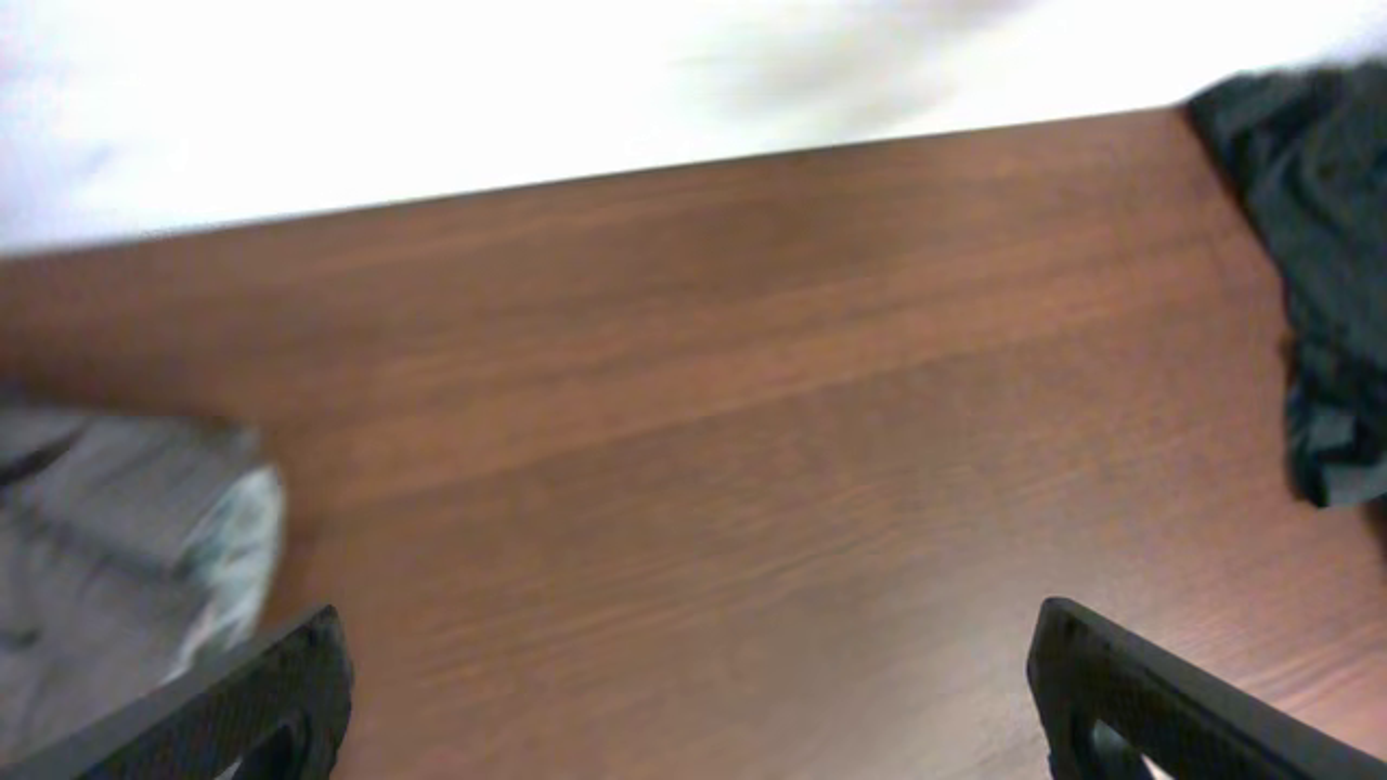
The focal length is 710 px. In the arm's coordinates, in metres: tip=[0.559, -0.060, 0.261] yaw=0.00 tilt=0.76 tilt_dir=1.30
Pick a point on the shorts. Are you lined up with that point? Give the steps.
Shorts: at (98, 551)
Where the gripper would land, going straight down: (559, 601)
Gap right in the picture ≈ -0.161 m
Gap up in the picture ≈ 0.017 m
Picture right, in the arm's axes = (cos(yaw), sin(yaw)) = (cos(0.00), sin(0.00)) = (1.000, 0.000)
Picture up, in the arm's axes = (-sin(yaw), cos(yaw)) = (0.000, 1.000)
Move = gap right × picture right + gap up × picture up = -0.161 × (1.000, 0.000) + 0.017 × (0.000, 1.000) = (-0.161, 0.017) m
Goal = tip + move = (0.559, -0.060) + (-0.161, 0.017) = (0.398, -0.043) m
Length of the move = √((-0.161)² + 0.017²) = 0.162 m
Lined up (within 0.02 m)? 0.162 ≥ 0.02, so no
